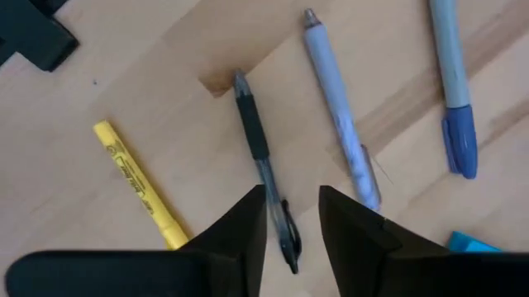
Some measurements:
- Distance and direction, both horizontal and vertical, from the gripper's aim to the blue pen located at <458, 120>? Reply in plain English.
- The lateral and vertical move bringing the gripper in line with the blue pen located at <458, 120> is 108 millimeters right and 15 millimeters up.
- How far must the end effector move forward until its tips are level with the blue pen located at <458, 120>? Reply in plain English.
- The gripper's remaining advance to be level with the blue pen located at <458, 120> is 63 millimeters.
